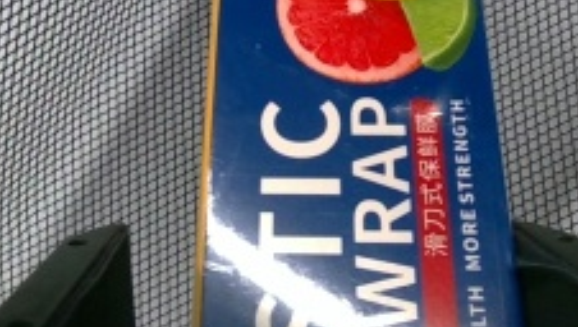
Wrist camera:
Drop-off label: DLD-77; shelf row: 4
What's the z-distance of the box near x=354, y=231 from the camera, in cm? 8.1
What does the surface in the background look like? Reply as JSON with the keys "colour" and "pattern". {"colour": "grey", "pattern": "mesh"}
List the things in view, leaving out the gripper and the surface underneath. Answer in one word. Box
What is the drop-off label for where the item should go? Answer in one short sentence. The drop-off label is DLD-77.
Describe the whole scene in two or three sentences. A blue box with white lettering and pictures of cut citrus fruit lies on a grey mesh-patterned surface. It has a red strip with Chinese characters, and light is glaring off its shiny front. Dark gripper fingers show at the left and right edges of the view.
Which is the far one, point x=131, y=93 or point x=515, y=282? point x=131, y=93
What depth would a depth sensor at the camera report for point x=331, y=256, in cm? 8.0
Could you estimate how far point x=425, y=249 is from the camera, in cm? 8.0
